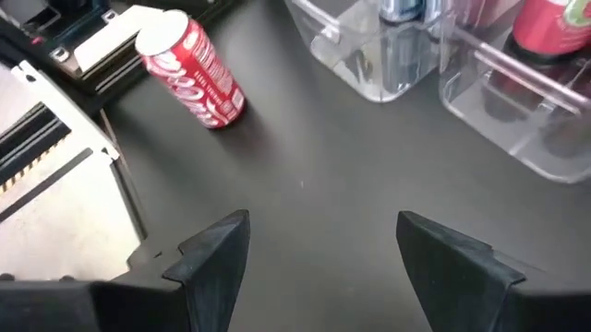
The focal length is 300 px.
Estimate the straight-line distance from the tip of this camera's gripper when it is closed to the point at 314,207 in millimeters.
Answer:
193

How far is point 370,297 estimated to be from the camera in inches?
10.01

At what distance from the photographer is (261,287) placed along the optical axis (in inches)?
11.15

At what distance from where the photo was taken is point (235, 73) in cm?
41.2

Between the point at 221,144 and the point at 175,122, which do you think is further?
the point at 175,122

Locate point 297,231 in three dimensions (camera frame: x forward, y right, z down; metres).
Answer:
(0.295, 0.002, 0.063)

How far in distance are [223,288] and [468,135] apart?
287 mm

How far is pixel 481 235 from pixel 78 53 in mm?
690

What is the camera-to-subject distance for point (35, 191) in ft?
1.410

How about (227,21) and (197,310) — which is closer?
(197,310)

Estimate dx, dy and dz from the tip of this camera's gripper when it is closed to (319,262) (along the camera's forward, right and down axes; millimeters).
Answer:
(169, 12, 69)

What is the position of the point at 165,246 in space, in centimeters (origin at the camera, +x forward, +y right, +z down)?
(33.0, -14.4, 8.7)

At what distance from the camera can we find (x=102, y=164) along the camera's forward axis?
0.414 meters

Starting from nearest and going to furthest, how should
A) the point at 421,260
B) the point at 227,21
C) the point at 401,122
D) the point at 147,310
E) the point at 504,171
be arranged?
the point at 147,310, the point at 421,260, the point at 504,171, the point at 401,122, the point at 227,21

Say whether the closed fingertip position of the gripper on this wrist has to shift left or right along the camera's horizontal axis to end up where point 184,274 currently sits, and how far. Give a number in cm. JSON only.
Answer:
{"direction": "left", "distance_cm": 3.3}

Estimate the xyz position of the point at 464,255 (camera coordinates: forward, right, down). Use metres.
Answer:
(0.071, 0.040, 0.021)

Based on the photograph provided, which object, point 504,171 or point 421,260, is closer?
point 421,260

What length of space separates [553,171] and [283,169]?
24.7cm

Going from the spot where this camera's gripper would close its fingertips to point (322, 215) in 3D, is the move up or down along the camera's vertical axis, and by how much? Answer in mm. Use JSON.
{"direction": "down", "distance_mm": 28}

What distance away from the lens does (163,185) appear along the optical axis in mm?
367

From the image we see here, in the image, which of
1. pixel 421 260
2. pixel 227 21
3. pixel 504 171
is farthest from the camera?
pixel 227 21

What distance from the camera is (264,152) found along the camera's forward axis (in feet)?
1.132

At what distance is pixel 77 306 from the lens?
0.115 feet

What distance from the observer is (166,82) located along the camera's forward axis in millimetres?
296

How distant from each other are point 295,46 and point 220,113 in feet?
0.473

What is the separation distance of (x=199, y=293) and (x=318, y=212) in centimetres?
24.0

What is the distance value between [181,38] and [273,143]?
0.463 ft
